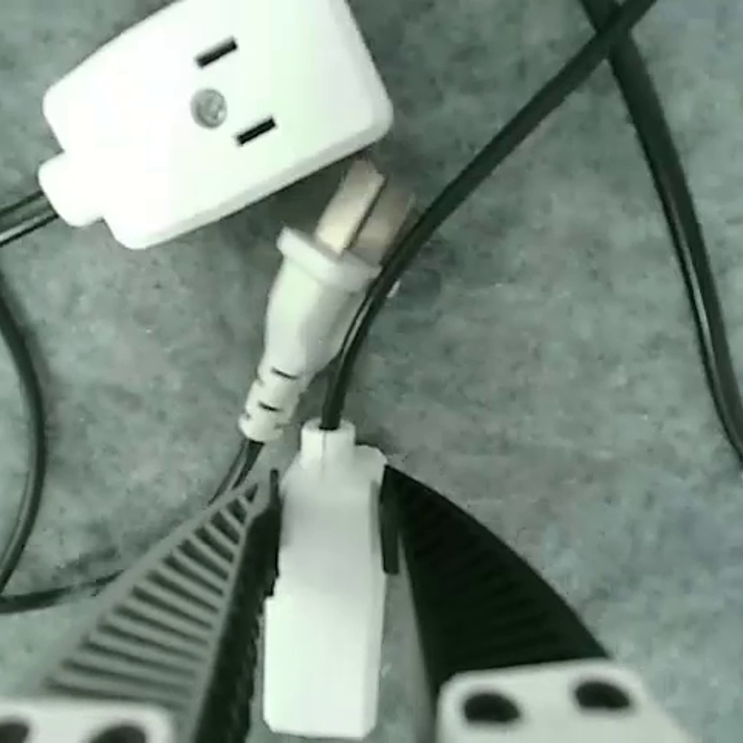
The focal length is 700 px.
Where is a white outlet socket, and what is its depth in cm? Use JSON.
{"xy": [215, 116], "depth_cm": 10.7}
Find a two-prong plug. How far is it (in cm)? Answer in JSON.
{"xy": [310, 302], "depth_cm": 11.9}
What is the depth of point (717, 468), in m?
0.152
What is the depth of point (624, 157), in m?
0.133
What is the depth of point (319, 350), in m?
0.126
